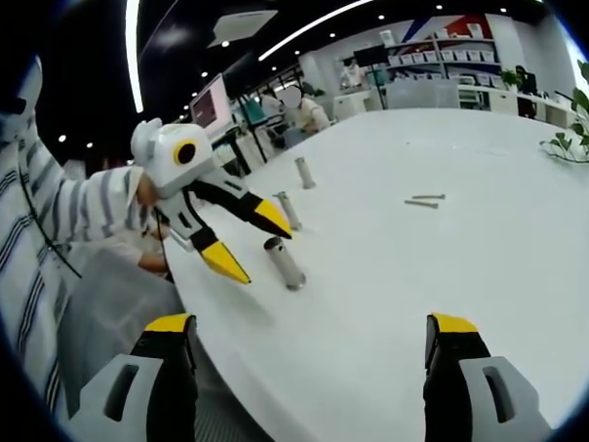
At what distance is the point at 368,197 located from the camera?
32.1 centimetres

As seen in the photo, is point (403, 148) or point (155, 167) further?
point (403, 148)

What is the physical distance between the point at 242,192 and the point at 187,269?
231mm

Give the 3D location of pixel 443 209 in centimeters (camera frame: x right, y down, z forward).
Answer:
(20.0, -1.8, 22.8)

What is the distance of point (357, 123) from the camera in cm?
83.3

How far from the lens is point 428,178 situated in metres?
0.299

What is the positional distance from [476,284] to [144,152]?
35.0cm

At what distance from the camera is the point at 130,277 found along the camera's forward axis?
26.2cm

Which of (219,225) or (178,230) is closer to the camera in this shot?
(178,230)

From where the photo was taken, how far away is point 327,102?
2.834m

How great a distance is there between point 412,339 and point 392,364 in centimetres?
2.7

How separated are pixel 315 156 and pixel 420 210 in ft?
1.355

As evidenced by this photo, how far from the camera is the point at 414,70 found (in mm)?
3123

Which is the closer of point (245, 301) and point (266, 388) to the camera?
point (266, 388)

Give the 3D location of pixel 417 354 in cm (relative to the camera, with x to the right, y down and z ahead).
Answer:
(9.5, 10.4, 11.5)

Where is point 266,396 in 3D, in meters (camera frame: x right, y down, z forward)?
(-0.027, 0.151, 0.130)

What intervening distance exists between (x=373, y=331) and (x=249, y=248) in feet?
0.768

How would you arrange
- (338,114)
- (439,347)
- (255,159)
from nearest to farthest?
(439,347) → (255,159) → (338,114)

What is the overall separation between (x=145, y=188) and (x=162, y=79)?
15.724 feet

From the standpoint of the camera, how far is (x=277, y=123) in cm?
319.1

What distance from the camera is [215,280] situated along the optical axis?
0.965 feet

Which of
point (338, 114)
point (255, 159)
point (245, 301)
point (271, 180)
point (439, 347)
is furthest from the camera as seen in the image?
point (338, 114)

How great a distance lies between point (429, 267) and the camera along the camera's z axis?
17.4cm
